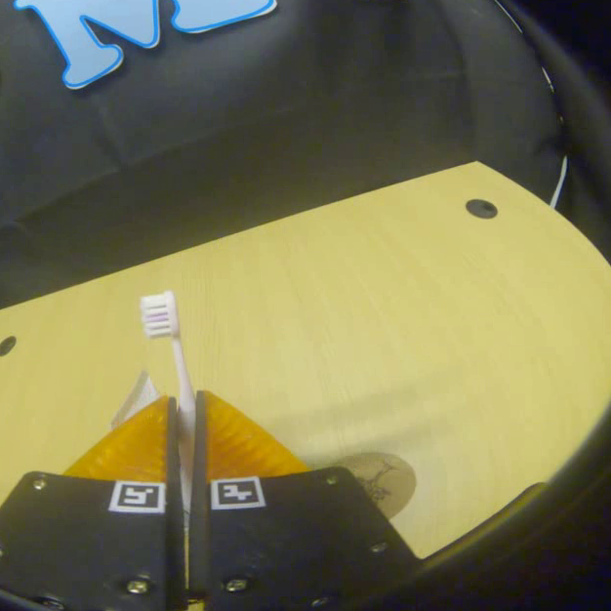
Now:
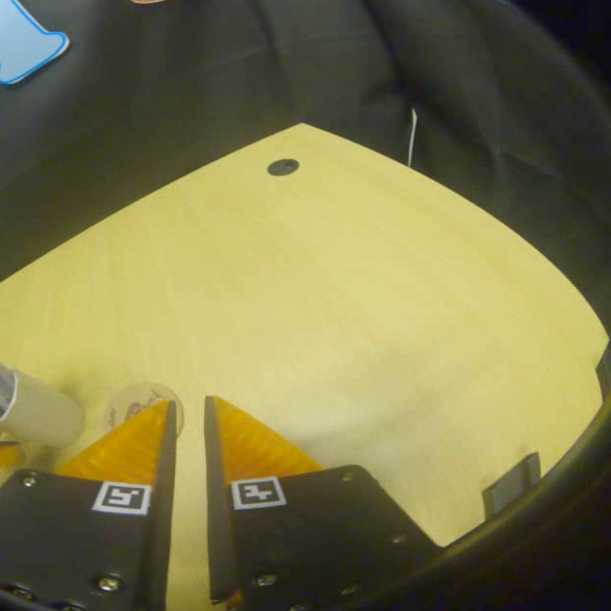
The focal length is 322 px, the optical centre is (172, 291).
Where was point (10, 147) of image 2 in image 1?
[170, 110]
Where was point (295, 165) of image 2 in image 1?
[493, 209]
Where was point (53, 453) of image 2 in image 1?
hidden
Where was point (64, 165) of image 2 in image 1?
[237, 146]
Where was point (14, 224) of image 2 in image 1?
[148, 205]
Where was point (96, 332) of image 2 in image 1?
[287, 373]
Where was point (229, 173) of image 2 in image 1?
[423, 199]
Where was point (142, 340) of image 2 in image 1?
[368, 396]
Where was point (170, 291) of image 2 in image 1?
[396, 334]
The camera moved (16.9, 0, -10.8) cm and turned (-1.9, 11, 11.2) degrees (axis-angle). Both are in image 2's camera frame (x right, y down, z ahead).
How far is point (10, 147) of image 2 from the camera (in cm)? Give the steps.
In image 1: (170, 110)
Lens distortion: too large to triangulate
Estimated depth: about 50.6 cm
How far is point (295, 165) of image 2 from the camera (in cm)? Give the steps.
In image 1: (493, 209)
Lens distortion: too large to triangulate
Estimated depth: about 45.1 cm
